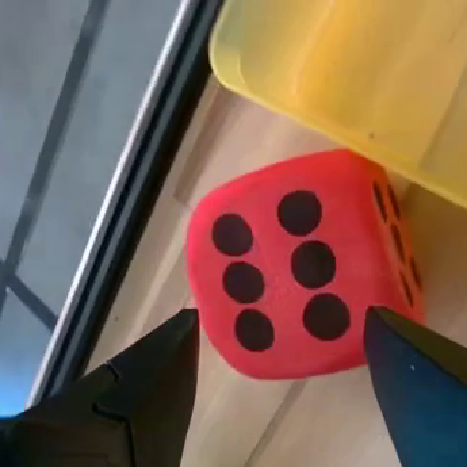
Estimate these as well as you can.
**After a 7 cm push forward along its pointing axis, is the end effector still shy of the yellow bin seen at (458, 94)? True or false?**
True.

**After a 3.2 cm push forward along its pointing axis, is the end effector still shy of the red dice? True or false?**
True.

**Which side of the fingers is the yellow bin on, and how far over? Measure in centimetres.**
Right by 8.7 cm.

